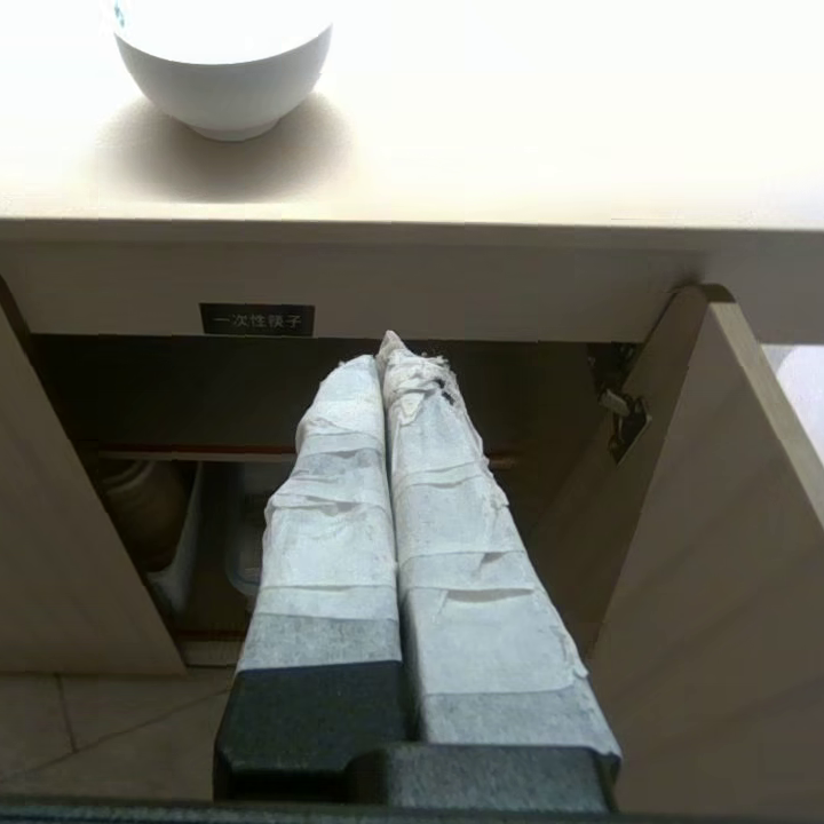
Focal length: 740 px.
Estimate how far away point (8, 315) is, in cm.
39.7
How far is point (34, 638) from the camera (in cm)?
92.9
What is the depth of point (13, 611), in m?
0.83
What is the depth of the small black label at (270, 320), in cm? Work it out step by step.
True span ~ 6.4 cm
Opposite edges: (201, 320), (314, 320)
Span in the image = 314 - 201 = 113 px
Depth = focal length * true span / span in the image = 740 * 6.4 / 113 = 41.9 cm
